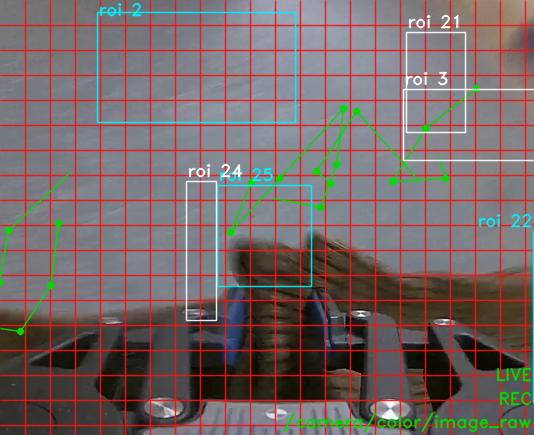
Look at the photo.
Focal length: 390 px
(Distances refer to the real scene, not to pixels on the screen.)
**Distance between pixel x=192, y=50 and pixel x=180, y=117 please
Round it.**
Straight line: 12 centimetres.

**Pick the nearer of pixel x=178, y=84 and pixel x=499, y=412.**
Pixel x=499, y=412 is closest.

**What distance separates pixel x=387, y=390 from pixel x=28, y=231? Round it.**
About 23 centimetres apart.

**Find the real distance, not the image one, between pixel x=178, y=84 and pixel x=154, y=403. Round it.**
Estimated: 34 centimetres.

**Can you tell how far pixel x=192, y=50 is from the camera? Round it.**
The camera is 40 centimetres from pixel x=192, y=50.

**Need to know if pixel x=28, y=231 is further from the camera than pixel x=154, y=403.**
yes

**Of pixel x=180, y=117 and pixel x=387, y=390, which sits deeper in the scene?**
It's pixel x=180, y=117.

